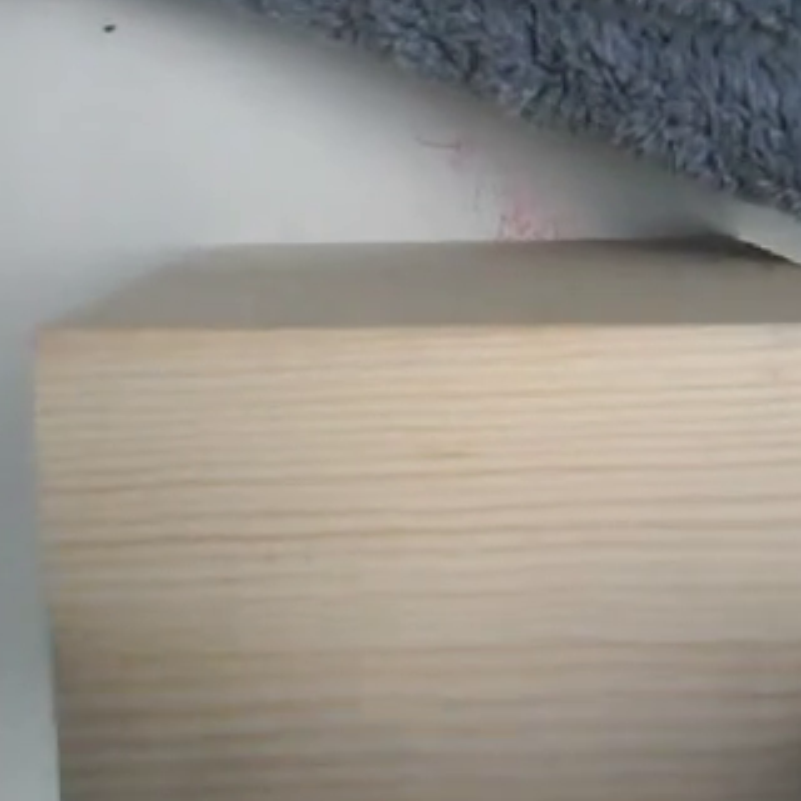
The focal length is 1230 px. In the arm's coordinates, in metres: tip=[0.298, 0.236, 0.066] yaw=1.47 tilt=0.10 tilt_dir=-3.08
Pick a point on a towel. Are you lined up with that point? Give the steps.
Towel: pixel (769, 21)
Spot straight below the gripper: (455, 742)
Offset right in the picture ≈ 0.032 m
Offset up in the picture ≈ 0.069 m
Picture right, in the arm's axes = (cos(yaw), sin(yaw)) = (cos(1.47), sin(1.47)) = (0.101, 0.995)
Picture up, in the arm's axes = (-sin(yaw), cos(yaw)) = (-0.995, 0.101)
Move = offset right * picture right + offset up * picture up = 0.032 * (0.101, 0.995) + 0.069 * (-0.995, 0.101) = (-0.065, 0.039) m
Goal = tip + move = (0.298, 0.236) + (-0.065, 0.039) = (0.233, 0.275) m
Distance to move = sqrt((-0.065)^2 + 0.039^2) = 0.076 m
Lined up (within 0.02 m)? 0.076 >= 0.02, so no
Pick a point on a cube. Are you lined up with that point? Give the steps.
Cube: pixel (486, 647)
Spot straight below the gripper: (455, 742)
Offset right in the picture ≈ 0.002 m
Offset up in the picture ≈ 0.014 m
Picture right, in the arm's axes = (cos(yaw), sin(yaw)) = (cos(1.47), sin(1.47)) = (0.101, 0.995)
Picture up, in the arm's axes = (-sin(yaw), cos(yaw)) = (-0.995, 0.101)
Move = offset right * picture right + offset up * picture up = 0.002 * (0.101, 0.995) + 0.014 * (-0.995, 0.101) = (-0.014, 0.003) m
Goal = tip + move = (0.298, 0.236) + (-0.014, 0.003) = (0.284, 0.239) m
Distance to move = sqrt((-0.014)^2 + 0.003^2) = 0.014 m
Lined up (within 0.02 m)? 0.014 < 0.02, so yes
